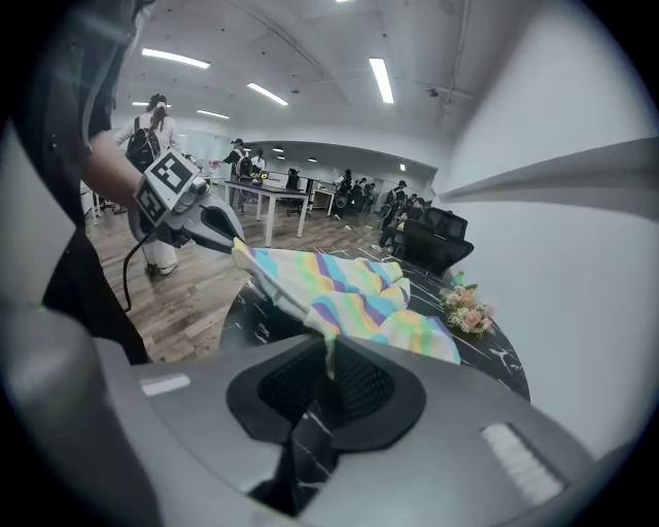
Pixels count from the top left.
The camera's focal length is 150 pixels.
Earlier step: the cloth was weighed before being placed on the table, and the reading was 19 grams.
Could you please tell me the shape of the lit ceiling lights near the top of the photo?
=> Long, thin rectangles
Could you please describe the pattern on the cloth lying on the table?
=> The cloth has multicoloured pastel stripes.
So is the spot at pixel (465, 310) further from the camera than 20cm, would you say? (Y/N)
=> Y.
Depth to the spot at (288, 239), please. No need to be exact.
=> 245cm.
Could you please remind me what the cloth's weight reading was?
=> The cloth's weight reading was 19 grams.
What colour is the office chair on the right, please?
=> Black
